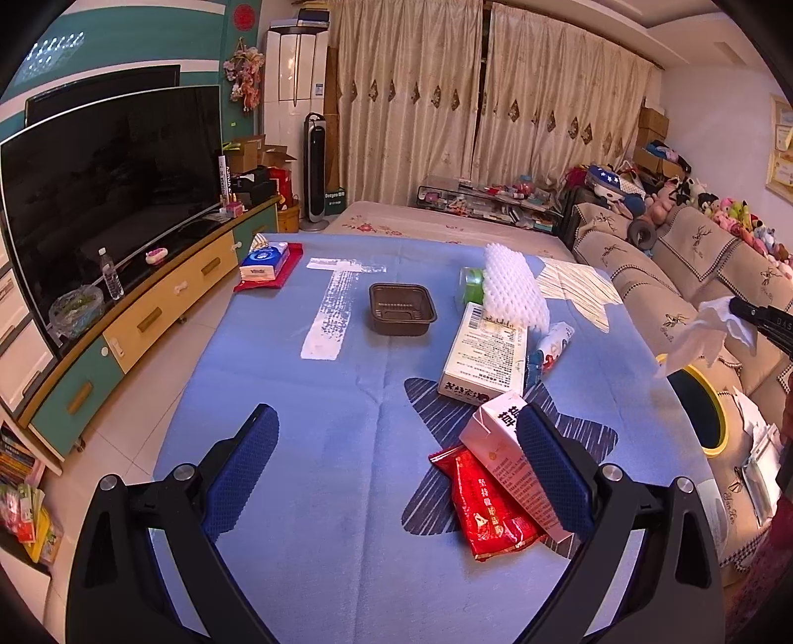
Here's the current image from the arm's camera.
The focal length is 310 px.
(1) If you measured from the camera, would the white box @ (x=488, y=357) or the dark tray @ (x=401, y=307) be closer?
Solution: The white box, by the look of it.
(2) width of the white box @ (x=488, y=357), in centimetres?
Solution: 7.3 centimetres, roughly.
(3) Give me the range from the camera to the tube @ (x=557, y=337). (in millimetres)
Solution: The depth is 312 millimetres.
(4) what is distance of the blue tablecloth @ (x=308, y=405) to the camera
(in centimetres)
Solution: Looks like 25.6 centimetres.
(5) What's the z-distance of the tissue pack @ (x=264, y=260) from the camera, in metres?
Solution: 0.388 metres.
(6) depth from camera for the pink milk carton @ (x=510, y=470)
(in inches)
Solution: It's 7.5 inches away.
